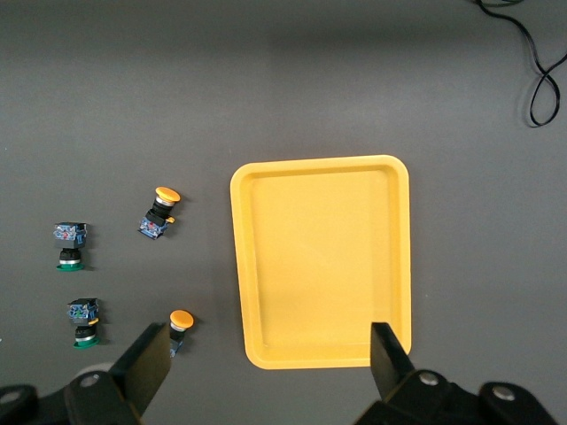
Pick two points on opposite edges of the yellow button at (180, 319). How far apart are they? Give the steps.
Physical span: about 3.7 cm
Edges: (170, 319), (193, 319)
Span in pixels = 193 - 170 = 23 px
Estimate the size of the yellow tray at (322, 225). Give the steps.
Physical span: about 33.1 cm
Edges: (317, 159), (330, 366)
Span in pixels = sqrt((330 - 317)^2 + (366 - 159)^2) = 207 px
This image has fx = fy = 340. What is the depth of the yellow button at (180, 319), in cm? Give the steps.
Distance = focal length * physical span / span in pixels = 340 * 3.7 / 23 = 54.7 cm
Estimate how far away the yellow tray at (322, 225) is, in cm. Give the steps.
Distance = focal length * physical span / span in pixels = 340 * 33.1 / 207 = 54.4 cm
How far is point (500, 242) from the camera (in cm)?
53.6
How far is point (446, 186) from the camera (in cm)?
52.8
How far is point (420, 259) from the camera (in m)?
0.547
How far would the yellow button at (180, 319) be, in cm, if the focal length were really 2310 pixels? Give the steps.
Distance = focal length * physical span / span in pixels = 2310 * 3.7 / 23 = 371.6 cm
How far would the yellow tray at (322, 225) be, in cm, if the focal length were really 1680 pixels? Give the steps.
Distance = focal length * physical span / span in pixels = 1680 * 33.1 / 207 = 268.6 cm
